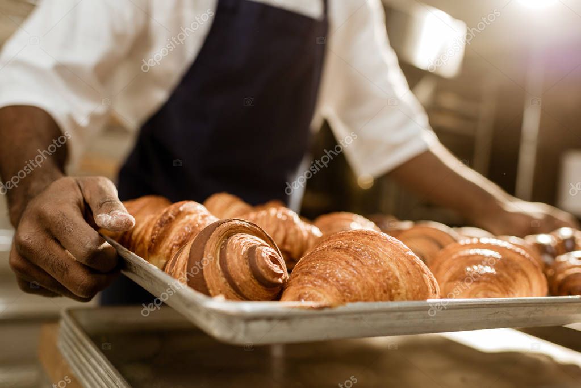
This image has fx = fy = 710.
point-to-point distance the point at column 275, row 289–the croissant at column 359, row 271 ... 3 inches
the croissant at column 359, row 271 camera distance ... 22 inches
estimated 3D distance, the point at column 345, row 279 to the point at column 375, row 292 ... 1 inch
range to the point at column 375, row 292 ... 22 inches
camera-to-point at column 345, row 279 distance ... 22 inches
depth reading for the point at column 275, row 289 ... 22 inches
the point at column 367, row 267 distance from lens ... 22 inches
